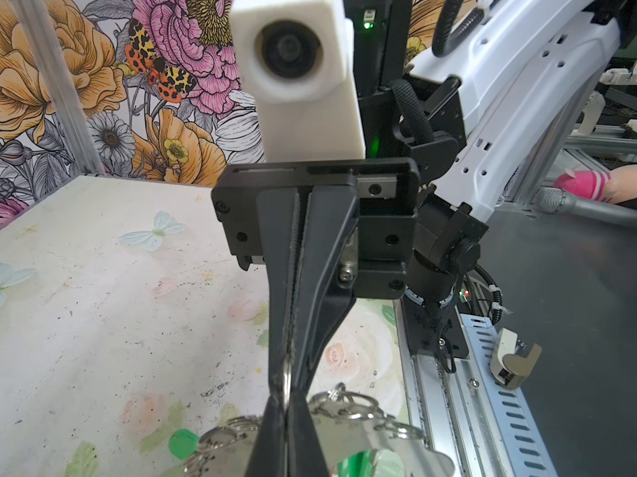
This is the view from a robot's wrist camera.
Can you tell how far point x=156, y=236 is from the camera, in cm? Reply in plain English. The camera sees point x=156, y=236 at a depth of 53.1 cm.
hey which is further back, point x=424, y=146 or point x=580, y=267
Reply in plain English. Measured from the camera, the farther of point x=424, y=146 and point x=580, y=267 is point x=580, y=267.
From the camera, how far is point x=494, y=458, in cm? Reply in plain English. The z-distance from the camera to point x=494, y=458 is 32.0 cm.
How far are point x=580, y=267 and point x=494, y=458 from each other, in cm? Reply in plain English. The straight-line distance between point x=580, y=267 and point x=494, y=458 is 38.2 cm.
